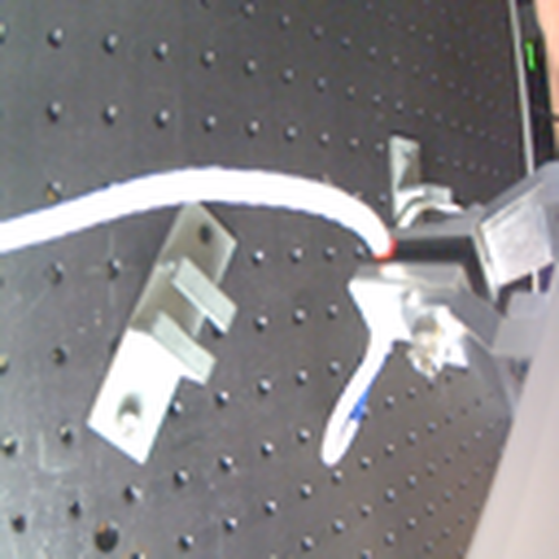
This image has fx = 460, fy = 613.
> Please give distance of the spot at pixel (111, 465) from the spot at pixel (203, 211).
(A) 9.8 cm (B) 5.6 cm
A
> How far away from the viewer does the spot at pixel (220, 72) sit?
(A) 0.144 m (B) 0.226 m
B
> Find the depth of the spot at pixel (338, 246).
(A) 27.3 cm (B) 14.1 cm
A
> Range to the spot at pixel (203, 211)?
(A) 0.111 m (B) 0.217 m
B
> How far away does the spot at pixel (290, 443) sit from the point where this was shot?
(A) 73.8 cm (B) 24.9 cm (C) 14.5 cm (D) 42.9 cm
B
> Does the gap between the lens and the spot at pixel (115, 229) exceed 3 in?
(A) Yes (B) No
A
